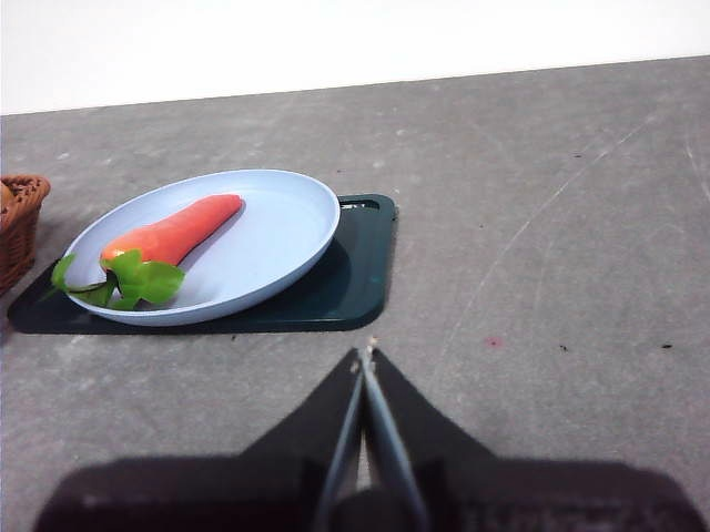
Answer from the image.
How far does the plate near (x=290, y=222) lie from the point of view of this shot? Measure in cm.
The estimated depth of the plate near (x=290, y=222) from the camera is 40.4 centimetres.
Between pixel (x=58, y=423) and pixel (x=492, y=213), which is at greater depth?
Of the pair pixel (x=58, y=423) and pixel (x=492, y=213), the one farther out is pixel (x=492, y=213).
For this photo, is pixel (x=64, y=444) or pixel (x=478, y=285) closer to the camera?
Comparing how far pixel (x=64, y=444) and pixel (x=478, y=285) are from the camera, the nearer is pixel (x=64, y=444).
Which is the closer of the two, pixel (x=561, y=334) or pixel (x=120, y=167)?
Comparing how far pixel (x=561, y=334) and pixel (x=120, y=167) are from the camera, the nearer is pixel (x=561, y=334).
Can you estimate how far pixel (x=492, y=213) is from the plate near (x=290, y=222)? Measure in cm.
The actual distance between the plate near (x=290, y=222) and pixel (x=492, y=213) is close to 16.2 centimetres.
